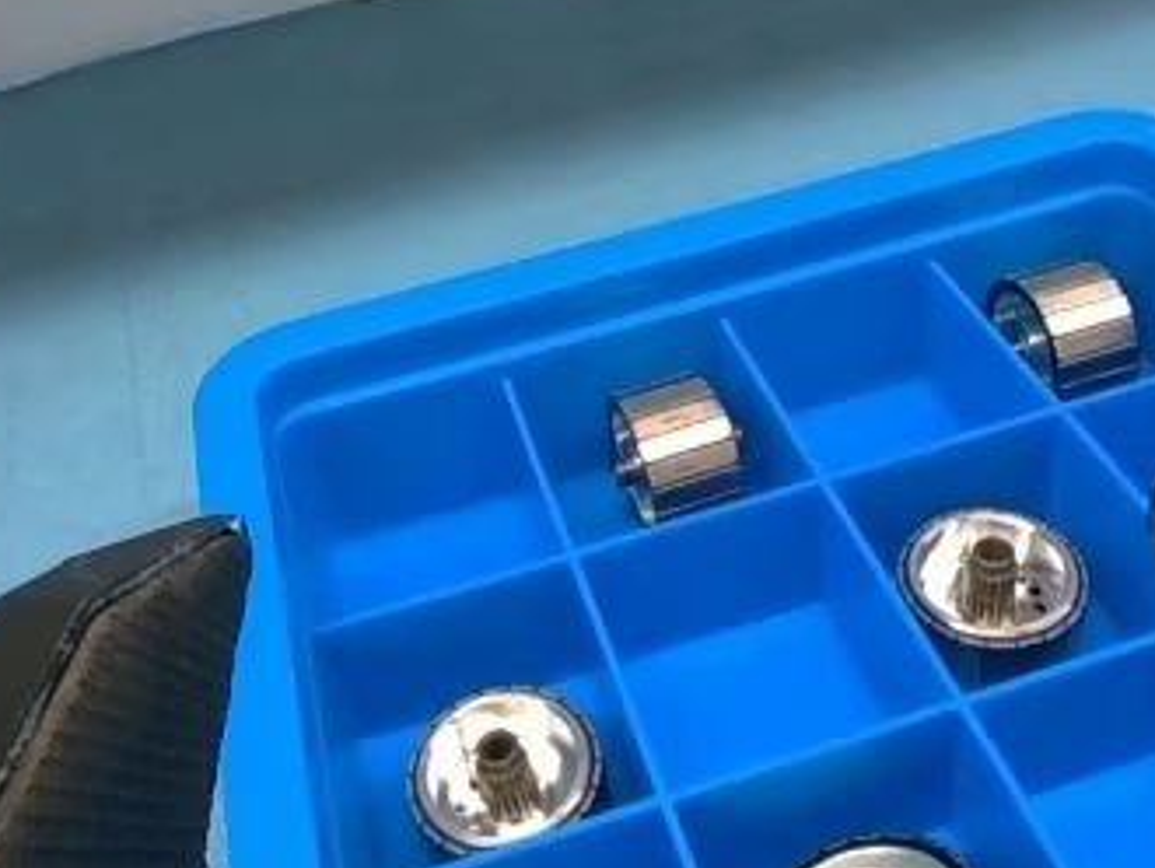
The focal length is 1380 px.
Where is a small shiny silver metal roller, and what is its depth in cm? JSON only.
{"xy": [1062, 313], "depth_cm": 32.1}
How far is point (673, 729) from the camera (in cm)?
28.0
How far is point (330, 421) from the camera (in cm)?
31.2
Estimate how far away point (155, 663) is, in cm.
8.5
